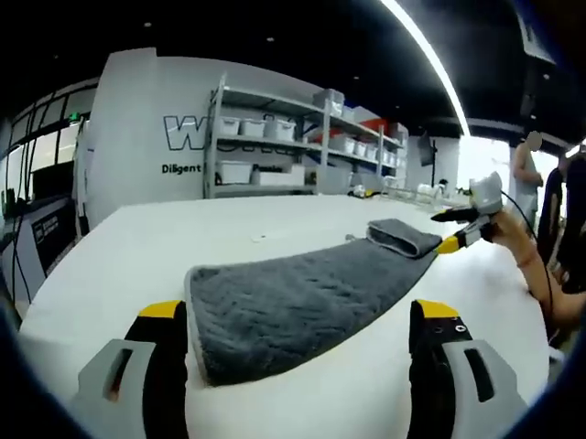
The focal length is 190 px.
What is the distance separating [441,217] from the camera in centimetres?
34.2

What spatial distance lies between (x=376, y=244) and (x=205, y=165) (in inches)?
97.31

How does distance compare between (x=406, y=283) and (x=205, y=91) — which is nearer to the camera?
(x=406, y=283)

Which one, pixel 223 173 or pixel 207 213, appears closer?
pixel 207 213

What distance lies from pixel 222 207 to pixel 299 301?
0.626 metres

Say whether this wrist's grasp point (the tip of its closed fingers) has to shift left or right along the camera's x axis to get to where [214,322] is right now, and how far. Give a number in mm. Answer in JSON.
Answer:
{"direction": "left", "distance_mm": 71}

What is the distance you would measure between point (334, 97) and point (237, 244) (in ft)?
9.823

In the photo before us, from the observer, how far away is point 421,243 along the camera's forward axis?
33.0cm

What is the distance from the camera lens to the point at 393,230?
0.382 metres

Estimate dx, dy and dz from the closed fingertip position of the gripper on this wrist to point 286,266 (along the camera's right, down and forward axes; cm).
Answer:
(-1.2, 1.6, 14.1)

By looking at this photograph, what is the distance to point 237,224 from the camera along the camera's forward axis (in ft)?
1.680

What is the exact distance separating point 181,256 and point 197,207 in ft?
1.544

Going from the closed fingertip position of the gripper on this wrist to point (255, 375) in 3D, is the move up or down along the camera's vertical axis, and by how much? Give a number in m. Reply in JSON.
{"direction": "down", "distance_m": 0.067}

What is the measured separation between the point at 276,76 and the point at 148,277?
3.346 m

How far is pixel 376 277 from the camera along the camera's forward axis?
0.817ft

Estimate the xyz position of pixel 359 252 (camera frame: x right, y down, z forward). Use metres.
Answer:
(0.111, 0.061, 0.329)

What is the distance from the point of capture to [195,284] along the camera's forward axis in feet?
0.651

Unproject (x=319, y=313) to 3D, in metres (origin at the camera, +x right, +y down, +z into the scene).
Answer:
(0.022, 0.094, 0.176)

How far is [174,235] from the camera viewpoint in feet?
1.272

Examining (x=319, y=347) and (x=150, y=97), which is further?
(x=150, y=97)

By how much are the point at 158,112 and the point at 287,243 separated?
256.4cm

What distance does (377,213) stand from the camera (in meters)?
0.798

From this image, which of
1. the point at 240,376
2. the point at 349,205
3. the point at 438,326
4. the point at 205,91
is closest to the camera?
the point at 438,326

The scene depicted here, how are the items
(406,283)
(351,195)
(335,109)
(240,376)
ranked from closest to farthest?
1. (240,376)
2. (406,283)
3. (351,195)
4. (335,109)

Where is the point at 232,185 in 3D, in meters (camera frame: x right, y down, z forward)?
(-0.742, -0.385, 2.127)

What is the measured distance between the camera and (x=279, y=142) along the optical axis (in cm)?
219.9

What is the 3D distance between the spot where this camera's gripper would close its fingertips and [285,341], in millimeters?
51
